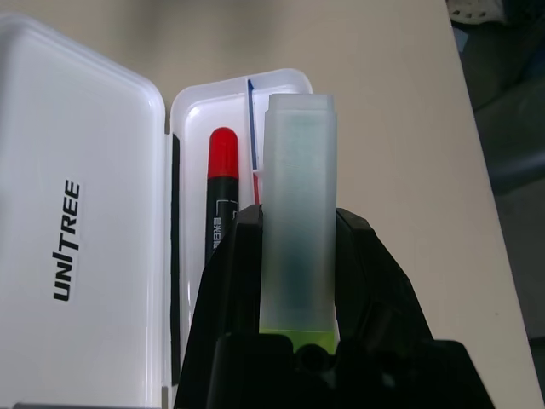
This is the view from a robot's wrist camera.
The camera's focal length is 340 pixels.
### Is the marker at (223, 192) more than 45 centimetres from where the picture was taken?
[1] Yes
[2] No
[2]

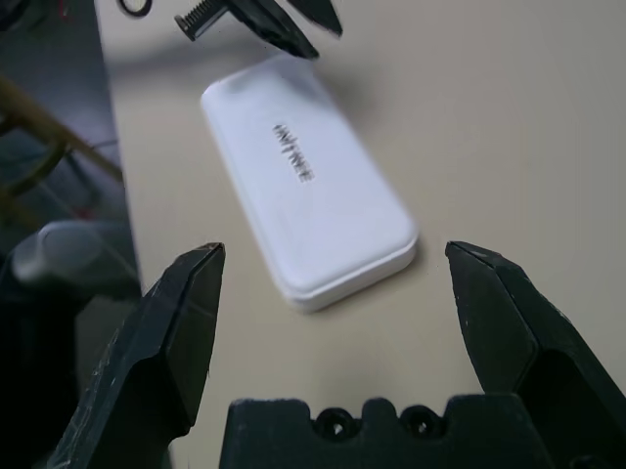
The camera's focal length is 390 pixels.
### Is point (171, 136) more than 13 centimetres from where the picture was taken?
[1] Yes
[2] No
[1]

